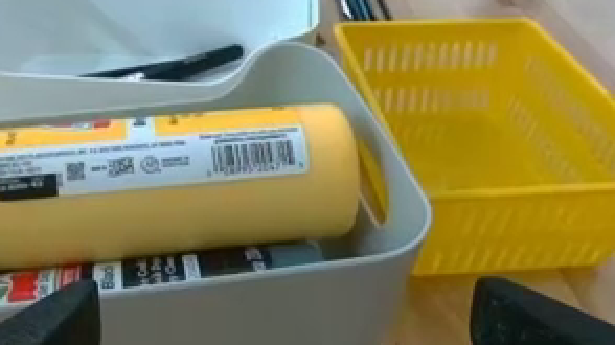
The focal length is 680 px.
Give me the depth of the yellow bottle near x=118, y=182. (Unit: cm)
21.5 centimetres
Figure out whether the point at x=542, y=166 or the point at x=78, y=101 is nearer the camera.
the point at x=78, y=101
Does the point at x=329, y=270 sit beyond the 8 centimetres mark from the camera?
yep
